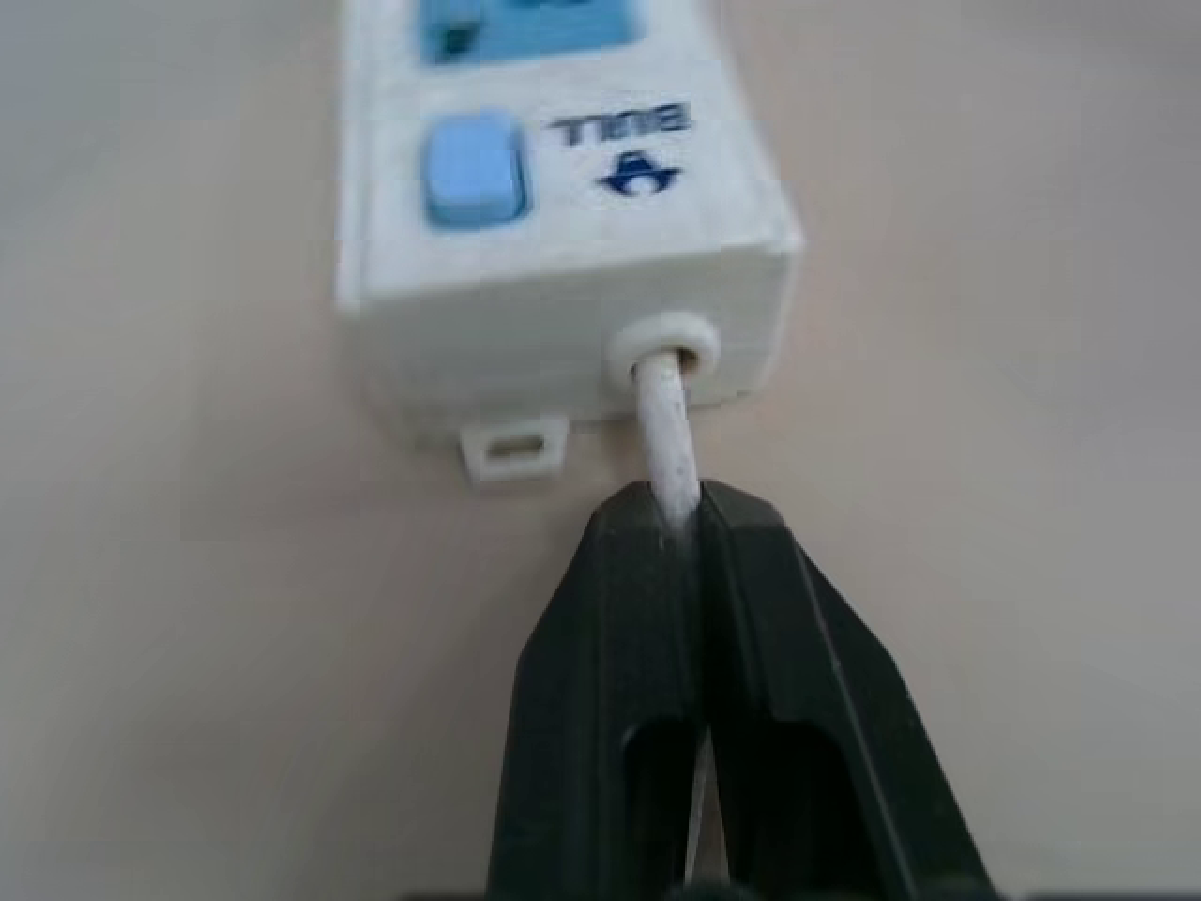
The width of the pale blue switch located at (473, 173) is 13 mm.
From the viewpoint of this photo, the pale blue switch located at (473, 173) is 93 mm away.
